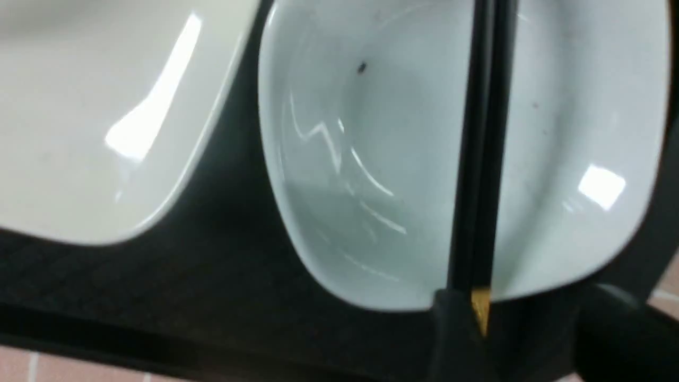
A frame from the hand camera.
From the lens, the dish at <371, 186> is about 18.9 cm away.
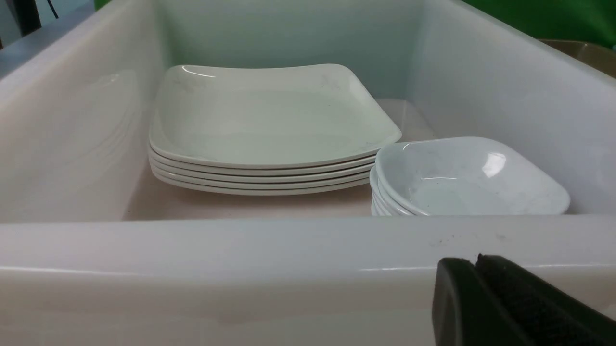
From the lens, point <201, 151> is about 39.8 cm away.
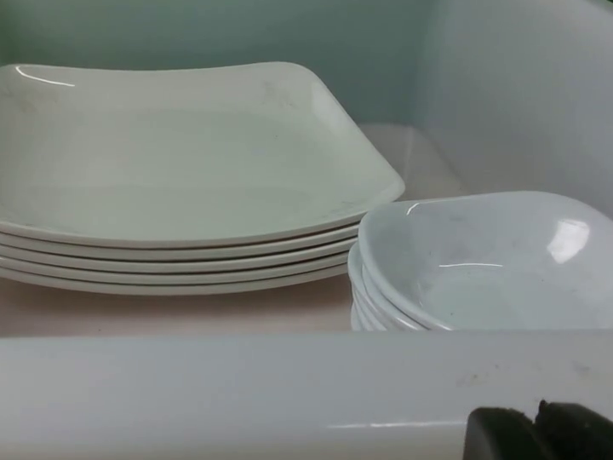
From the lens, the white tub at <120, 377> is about 13.0 cm away.
